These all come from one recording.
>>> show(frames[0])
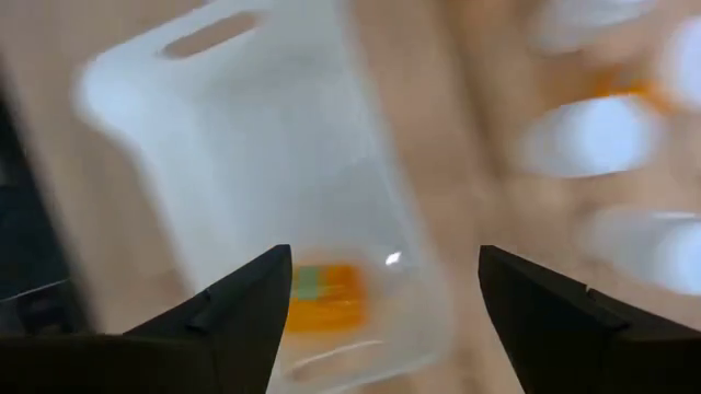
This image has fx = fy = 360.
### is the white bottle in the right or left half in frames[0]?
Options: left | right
right

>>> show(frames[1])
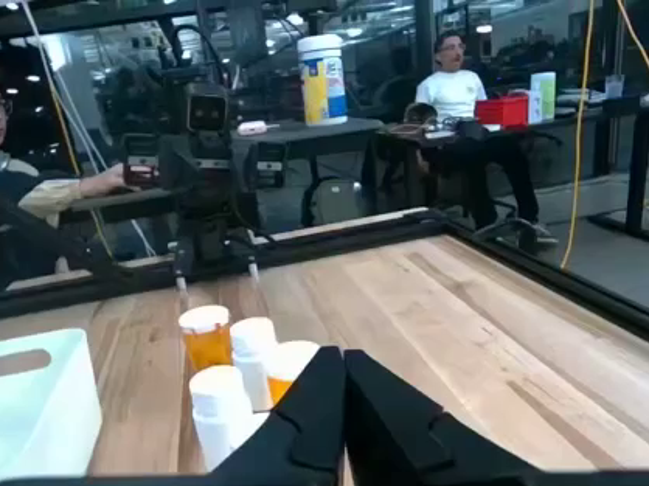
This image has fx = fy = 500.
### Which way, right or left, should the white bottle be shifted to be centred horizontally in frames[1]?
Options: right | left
right

